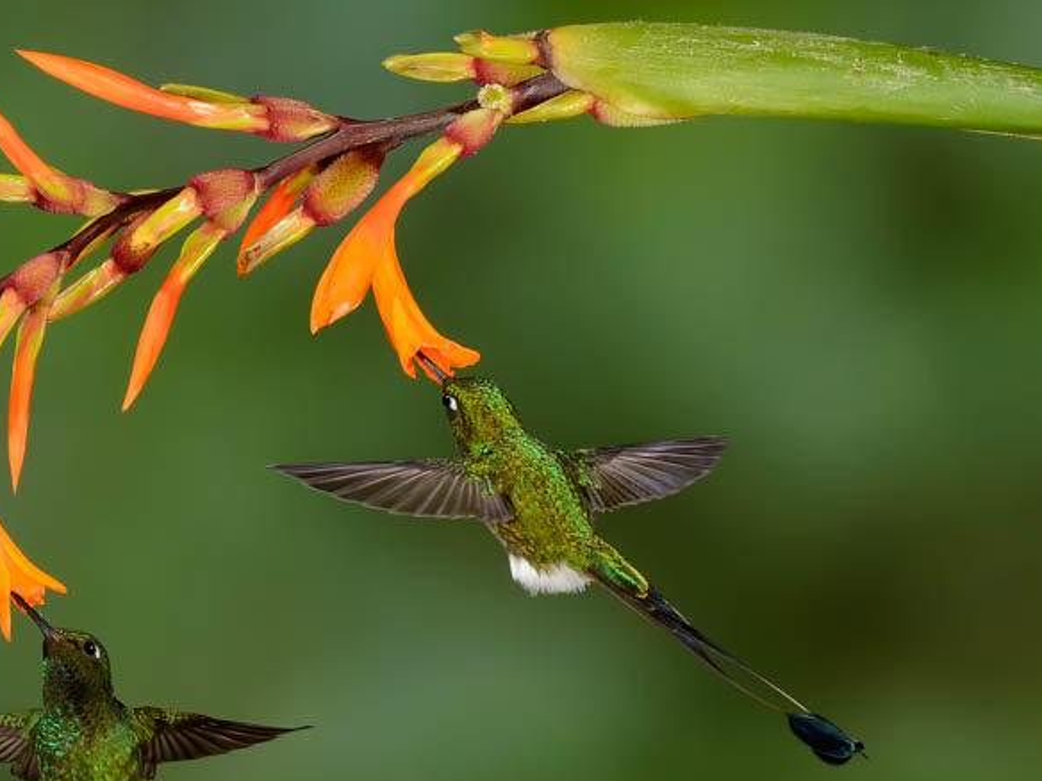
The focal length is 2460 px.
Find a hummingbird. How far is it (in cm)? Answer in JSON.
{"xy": [562, 521], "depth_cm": 49.2}
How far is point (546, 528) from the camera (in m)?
0.49
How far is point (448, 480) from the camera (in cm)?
48.4
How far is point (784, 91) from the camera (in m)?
0.42
